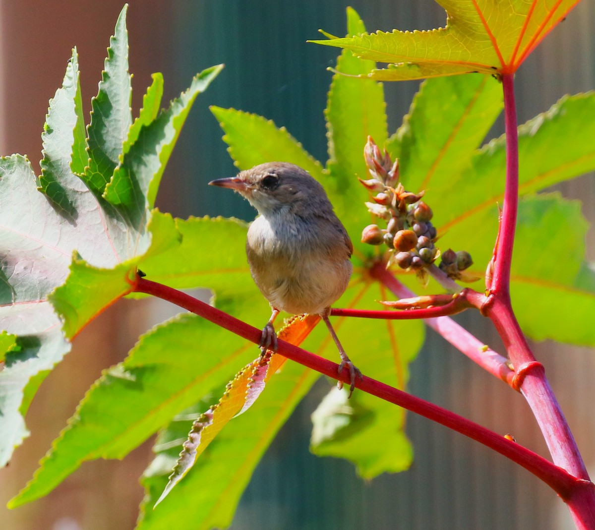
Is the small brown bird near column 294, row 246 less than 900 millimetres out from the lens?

Yes

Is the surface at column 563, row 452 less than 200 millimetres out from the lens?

No

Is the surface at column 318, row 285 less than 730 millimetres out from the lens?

Yes

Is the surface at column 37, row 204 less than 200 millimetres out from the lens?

No

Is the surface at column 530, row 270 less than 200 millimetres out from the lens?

No

